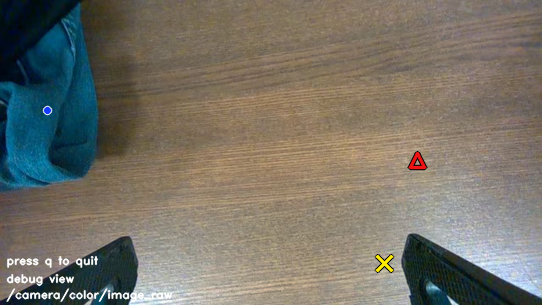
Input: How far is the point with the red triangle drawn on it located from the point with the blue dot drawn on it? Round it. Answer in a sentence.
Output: distance from the point with the red triangle drawn on it to the point with the blue dot drawn on it is roughly 29 cm
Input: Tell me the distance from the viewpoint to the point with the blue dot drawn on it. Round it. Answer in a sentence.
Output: The image puts the point with the blue dot drawn on it at a depth of 20 cm.
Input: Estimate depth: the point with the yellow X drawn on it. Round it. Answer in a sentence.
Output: The camera depth at the point with the yellow X drawn on it is 22 cm.
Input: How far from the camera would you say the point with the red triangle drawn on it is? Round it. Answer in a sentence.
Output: Along the camera's viewing axis, the point with the red triangle drawn on it is 23 cm out.
